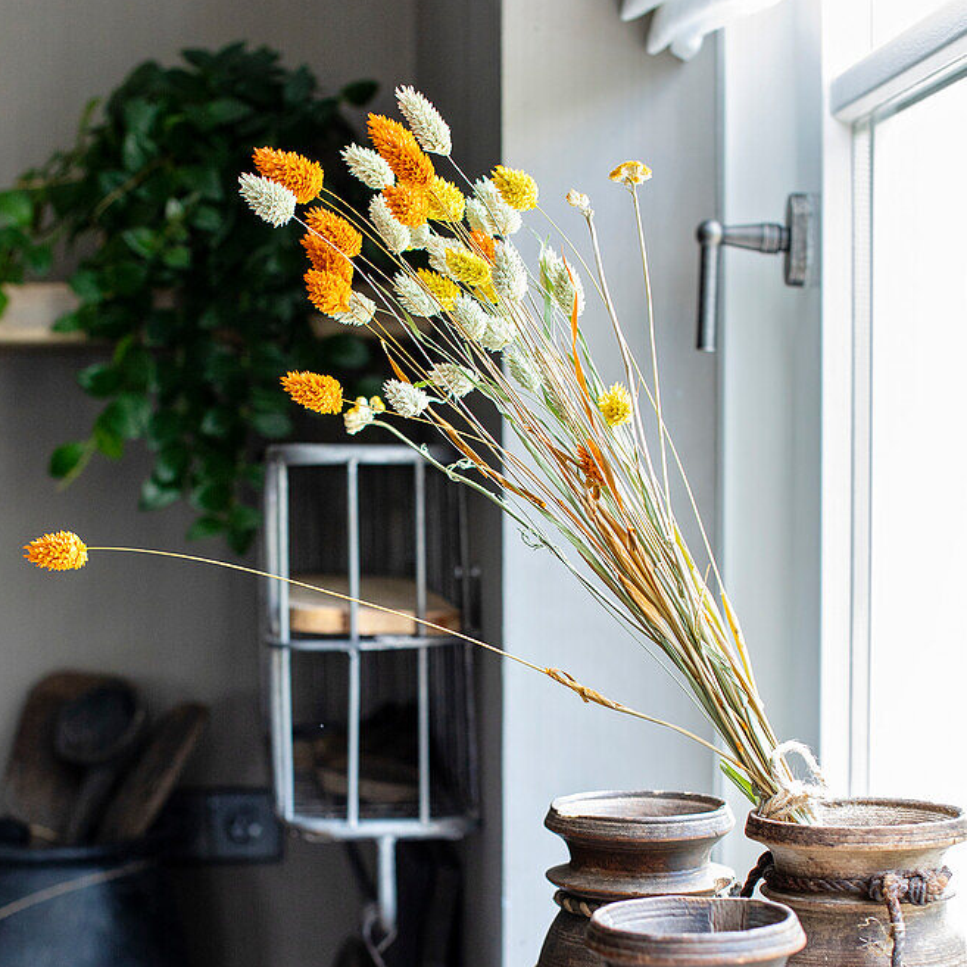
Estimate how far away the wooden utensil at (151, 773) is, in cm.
142.7
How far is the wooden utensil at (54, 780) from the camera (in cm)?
150.5
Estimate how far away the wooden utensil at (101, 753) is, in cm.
147.8
